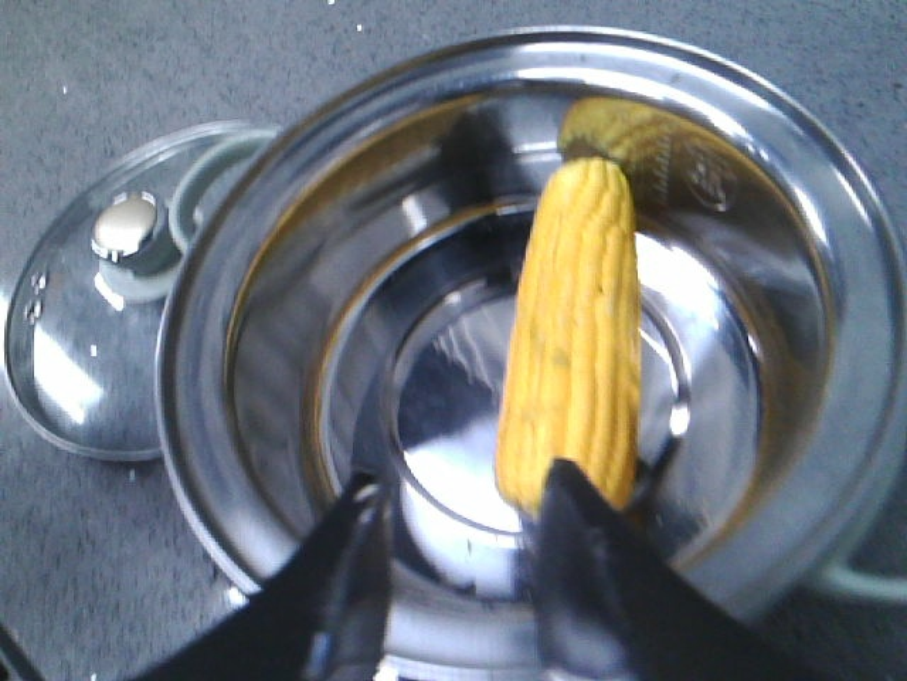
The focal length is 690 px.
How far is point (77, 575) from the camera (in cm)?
34.5
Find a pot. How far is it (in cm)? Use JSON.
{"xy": [200, 356], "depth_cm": 23.3}
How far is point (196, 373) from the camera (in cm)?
23.0
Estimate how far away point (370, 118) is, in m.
0.28
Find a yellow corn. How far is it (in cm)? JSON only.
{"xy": [574, 334], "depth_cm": 24.8}
